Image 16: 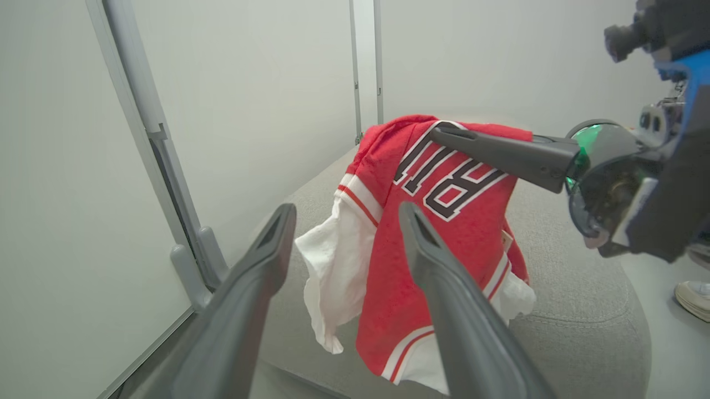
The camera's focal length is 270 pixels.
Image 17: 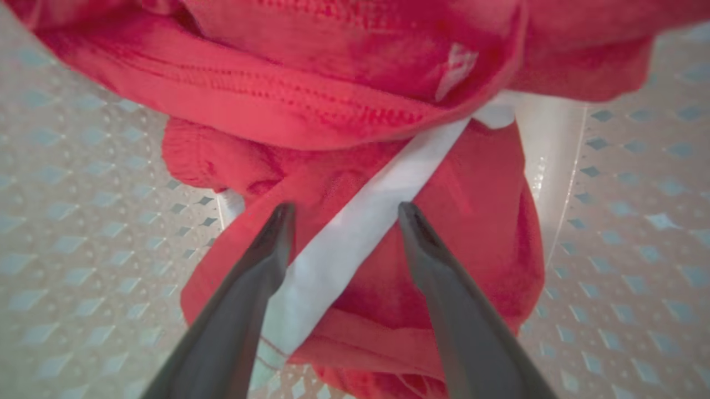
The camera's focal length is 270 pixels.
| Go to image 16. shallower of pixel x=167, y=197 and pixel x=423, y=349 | pixel x=423, y=349 |
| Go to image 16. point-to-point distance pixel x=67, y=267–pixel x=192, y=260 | 24.7 cm |
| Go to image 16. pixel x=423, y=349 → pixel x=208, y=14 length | 78.4 cm |
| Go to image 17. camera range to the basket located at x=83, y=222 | 10.6 cm |
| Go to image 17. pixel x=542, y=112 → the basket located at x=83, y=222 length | 21.0 cm |
